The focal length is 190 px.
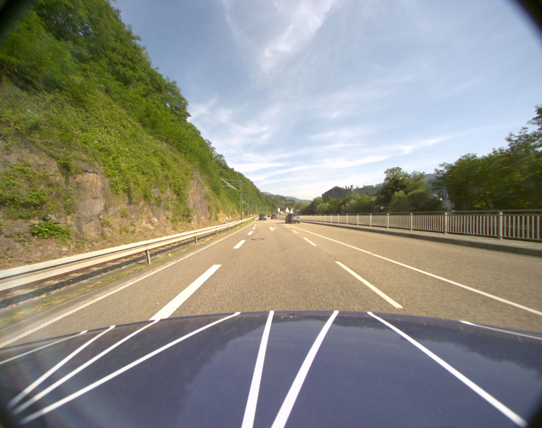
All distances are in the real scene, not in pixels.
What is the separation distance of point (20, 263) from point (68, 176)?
4.73m

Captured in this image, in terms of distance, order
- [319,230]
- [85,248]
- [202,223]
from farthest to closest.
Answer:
1. [202,223]
2. [319,230]
3. [85,248]

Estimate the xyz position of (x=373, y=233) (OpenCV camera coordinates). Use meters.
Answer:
(7.37, 1.30, 13.84)

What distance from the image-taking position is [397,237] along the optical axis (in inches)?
451

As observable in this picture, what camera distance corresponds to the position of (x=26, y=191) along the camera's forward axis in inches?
299

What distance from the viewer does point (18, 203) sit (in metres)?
7.83

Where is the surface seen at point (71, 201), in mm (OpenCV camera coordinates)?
(-10571, -785, 10046)

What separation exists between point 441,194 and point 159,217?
52.8m

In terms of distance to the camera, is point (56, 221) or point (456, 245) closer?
point (456, 245)

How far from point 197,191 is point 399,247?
29.0m

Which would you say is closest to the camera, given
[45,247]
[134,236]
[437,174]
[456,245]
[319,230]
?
[456,245]

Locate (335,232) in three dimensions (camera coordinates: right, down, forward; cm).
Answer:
(514, 136, 1547)

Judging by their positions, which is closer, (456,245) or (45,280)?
(45,280)

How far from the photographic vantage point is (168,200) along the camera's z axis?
19.9 m

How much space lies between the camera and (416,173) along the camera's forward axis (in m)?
48.6

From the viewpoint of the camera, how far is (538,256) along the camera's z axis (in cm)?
569

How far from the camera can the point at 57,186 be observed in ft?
30.7

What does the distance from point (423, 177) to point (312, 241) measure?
52.2 meters

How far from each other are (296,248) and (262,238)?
4.56 m

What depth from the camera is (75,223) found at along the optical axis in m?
10.2

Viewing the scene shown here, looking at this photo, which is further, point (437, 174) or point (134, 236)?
point (437, 174)

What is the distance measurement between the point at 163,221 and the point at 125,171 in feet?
18.6

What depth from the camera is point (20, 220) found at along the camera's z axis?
315 inches
